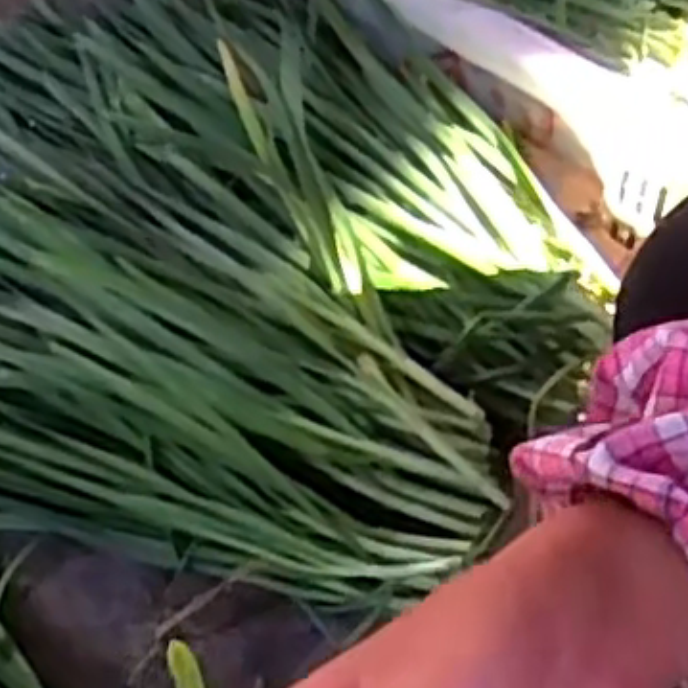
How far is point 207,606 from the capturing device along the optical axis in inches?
20.25

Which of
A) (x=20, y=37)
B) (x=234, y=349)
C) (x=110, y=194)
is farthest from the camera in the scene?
(x=20, y=37)

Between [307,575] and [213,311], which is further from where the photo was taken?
[213,311]

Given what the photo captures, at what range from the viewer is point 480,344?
0.517 meters

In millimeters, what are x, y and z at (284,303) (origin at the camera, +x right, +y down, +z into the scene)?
(-26, -18, 542)

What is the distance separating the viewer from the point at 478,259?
52.8cm

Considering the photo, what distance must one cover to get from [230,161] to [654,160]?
218mm

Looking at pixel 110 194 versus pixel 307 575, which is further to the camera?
pixel 110 194

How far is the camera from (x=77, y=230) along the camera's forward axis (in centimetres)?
59.3

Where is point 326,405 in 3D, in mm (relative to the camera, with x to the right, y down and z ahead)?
(-7, 25, 516)

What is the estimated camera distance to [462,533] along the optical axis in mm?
488

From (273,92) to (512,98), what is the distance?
0.132 meters

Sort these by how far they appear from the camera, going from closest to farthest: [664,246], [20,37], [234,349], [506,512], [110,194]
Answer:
[664,246]
[506,512]
[234,349]
[110,194]
[20,37]

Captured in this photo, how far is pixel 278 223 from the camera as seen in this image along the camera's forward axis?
571 millimetres

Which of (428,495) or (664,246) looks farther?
(428,495)

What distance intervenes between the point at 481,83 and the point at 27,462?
0.298 meters

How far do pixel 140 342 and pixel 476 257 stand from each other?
0.494 ft

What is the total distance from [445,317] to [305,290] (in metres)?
0.065

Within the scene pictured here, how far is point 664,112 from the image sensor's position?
62.9cm

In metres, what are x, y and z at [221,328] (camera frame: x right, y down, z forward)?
(-0.053, -0.007, 0.543)

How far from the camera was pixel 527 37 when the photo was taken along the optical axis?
1.965 ft

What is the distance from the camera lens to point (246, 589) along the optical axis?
0.516 m

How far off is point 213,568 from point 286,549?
0.039 metres
